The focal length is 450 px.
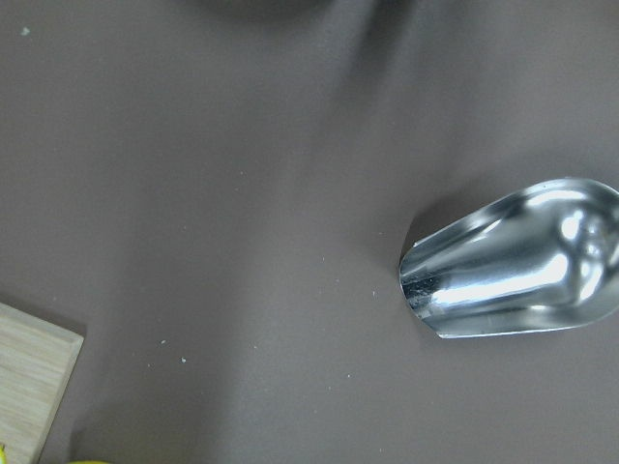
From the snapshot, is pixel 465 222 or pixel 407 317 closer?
pixel 465 222

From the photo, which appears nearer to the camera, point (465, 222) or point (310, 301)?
point (465, 222)

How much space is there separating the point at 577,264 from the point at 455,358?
103 millimetres

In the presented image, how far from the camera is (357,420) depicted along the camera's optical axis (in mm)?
320

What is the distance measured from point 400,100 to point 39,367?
0.302m

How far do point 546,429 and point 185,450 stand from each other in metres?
0.261

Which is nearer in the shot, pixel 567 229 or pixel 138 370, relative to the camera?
pixel 567 229

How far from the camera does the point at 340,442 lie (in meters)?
0.321

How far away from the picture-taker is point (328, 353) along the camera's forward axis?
12.44 inches

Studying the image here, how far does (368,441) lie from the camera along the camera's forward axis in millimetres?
321

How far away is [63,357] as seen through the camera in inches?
11.72

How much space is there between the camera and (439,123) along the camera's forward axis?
30.5 centimetres

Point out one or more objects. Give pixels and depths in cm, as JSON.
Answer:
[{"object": "metal scoop", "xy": [518, 262], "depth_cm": 29.2}]

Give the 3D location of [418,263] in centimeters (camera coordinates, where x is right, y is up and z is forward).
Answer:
(7.2, -2.2, 30.1)

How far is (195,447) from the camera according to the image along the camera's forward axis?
0.319m

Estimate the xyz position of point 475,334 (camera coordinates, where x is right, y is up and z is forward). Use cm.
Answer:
(11.1, -7.1, 30.2)

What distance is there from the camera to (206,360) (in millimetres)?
315

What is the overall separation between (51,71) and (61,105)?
0.024m
